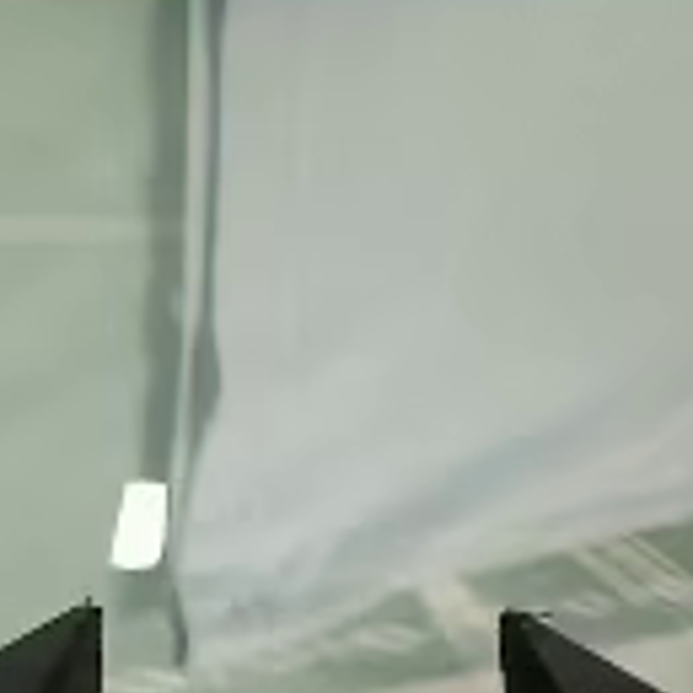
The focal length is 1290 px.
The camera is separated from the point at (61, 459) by 259 mm.
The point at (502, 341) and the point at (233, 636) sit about 95 mm from each other.
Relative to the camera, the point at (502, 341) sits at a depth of 310 mm.
